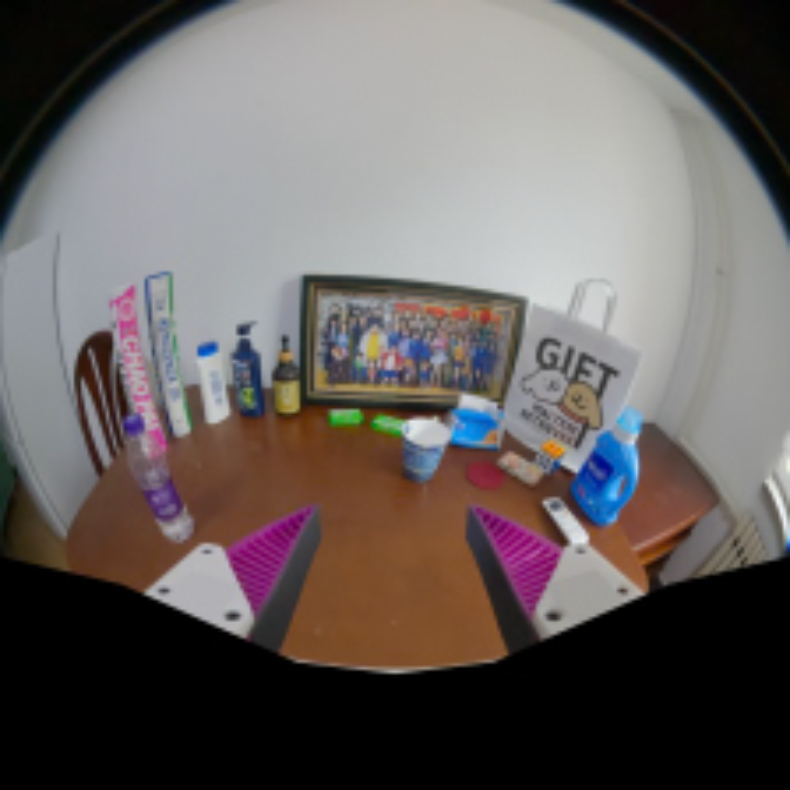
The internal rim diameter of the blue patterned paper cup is 87 mm.
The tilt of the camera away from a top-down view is 62°.
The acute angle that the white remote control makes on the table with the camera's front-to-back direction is 17°.
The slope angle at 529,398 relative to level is 88°.
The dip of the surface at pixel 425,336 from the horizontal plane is 78°.
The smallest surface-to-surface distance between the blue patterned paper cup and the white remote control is 231 mm.
